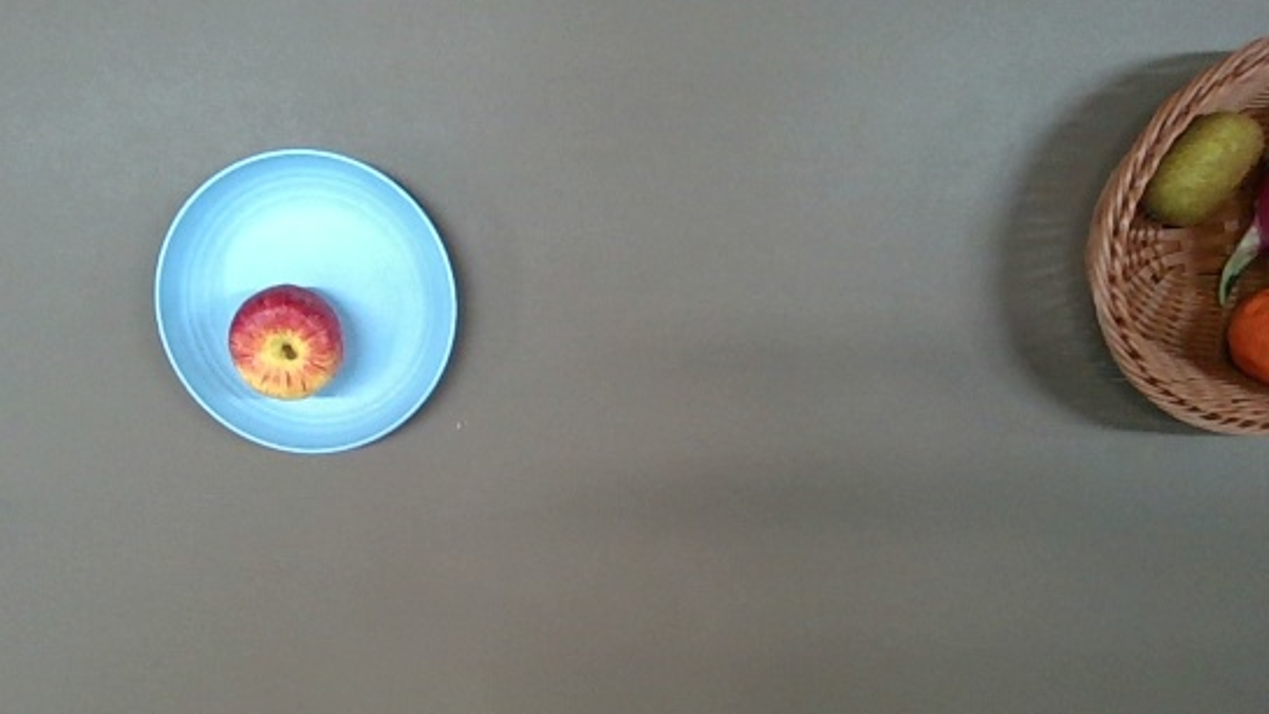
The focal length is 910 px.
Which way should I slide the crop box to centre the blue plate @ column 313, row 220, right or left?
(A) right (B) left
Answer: B
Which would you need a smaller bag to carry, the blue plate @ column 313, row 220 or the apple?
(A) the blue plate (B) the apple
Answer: B
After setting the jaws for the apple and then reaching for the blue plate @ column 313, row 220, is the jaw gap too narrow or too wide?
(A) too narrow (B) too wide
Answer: A
